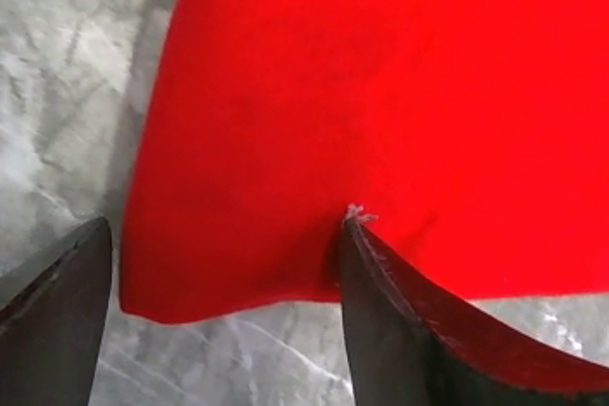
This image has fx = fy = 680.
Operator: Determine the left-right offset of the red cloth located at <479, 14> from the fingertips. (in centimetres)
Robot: 5.9 centimetres to the right
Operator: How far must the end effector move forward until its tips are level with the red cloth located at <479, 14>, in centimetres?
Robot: 4.3 centimetres
